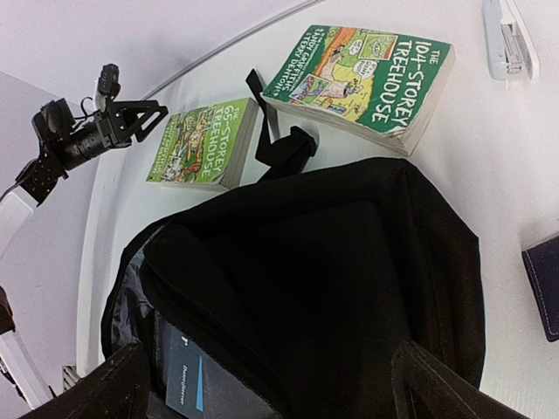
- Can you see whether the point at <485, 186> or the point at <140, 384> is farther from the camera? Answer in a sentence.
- When the point at <485, 186> and the point at <140, 384> are compared by camera distance, the farther is the point at <485, 186>.
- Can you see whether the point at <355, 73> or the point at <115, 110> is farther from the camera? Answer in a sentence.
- When the point at <355, 73> and the point at <115, 110> are compared by camera distance, the farther is the point at <115, 110>.
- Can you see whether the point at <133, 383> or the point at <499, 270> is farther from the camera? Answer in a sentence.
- When the point at <133, 383> and the point at <499, 270> are compared by camera distance, the farther is the point at <499, 270>.
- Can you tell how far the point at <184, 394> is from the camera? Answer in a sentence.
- The point at <184, 394> lies at roughly 27.5 centimeters from the camera.
